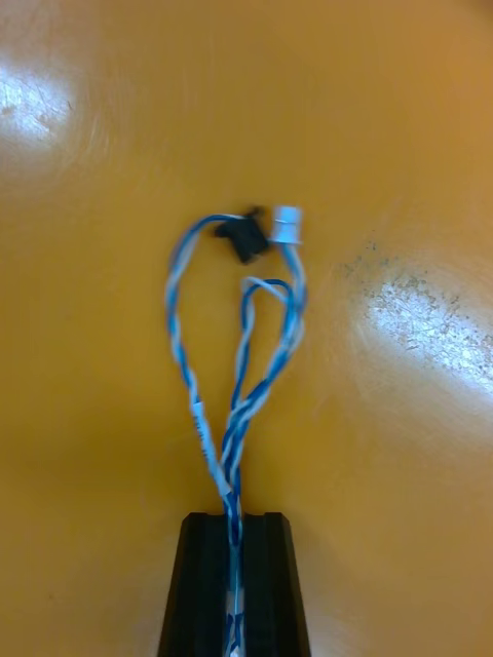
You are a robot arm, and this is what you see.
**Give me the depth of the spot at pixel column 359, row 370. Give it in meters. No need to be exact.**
I'd say 0.10m.

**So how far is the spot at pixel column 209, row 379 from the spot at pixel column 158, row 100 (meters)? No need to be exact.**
Roughly 0.07m in a straight line.

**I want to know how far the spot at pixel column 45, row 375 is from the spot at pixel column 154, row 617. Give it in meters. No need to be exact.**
Estimated: 0.07m.

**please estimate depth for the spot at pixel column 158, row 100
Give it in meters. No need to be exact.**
0.09m or so.

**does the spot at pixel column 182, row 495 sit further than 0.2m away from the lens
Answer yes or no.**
no

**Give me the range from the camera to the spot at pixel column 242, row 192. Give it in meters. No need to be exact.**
Maybe 0.09m.

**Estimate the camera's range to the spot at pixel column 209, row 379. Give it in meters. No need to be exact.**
Roughly 0.10m from the viewpoint.

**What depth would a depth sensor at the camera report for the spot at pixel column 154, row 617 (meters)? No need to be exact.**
Roughly 0.11m.

